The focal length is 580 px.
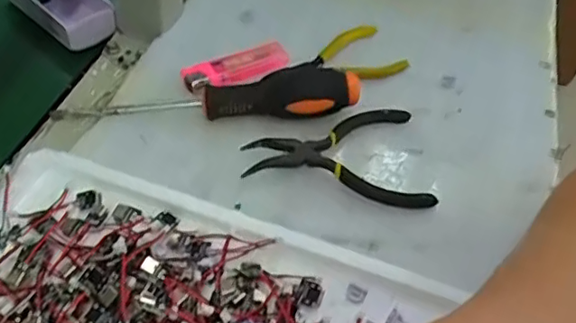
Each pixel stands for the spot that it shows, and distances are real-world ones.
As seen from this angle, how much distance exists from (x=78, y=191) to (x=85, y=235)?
1.20 inches

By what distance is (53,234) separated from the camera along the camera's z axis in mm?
305

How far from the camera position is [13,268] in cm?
28.9

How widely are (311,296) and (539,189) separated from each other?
18.1cm

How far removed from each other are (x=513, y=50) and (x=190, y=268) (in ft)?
1.056

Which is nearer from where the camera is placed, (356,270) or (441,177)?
(356,270)

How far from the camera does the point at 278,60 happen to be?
42.6cm

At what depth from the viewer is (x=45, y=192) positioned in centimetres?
32.5

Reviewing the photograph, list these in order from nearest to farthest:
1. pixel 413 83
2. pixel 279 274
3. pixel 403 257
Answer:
pixel 279 274
pixel 403 257
pixel 413 83

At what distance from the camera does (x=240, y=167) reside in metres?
0.368

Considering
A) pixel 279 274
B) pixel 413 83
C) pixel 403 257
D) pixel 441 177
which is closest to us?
pixel 279 274

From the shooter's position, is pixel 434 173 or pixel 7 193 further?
pixel 434 173

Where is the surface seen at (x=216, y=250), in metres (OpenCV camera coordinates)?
(-0.038, 0.047, 0.308)

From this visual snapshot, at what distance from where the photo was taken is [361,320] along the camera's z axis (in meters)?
0.286

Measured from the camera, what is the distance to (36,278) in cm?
28.3

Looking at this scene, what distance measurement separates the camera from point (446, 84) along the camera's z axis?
42.9 cm

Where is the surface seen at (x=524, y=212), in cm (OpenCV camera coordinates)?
(14.9, 3.2, 36.3)

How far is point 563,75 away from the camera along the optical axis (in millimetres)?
2049

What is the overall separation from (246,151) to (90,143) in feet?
0.335

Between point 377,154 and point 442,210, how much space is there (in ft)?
0.191

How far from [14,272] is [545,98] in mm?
376

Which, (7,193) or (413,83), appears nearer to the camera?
(7,193)

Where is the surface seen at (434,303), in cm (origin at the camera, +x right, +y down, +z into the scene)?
(7.5, 7.3, 29.5)
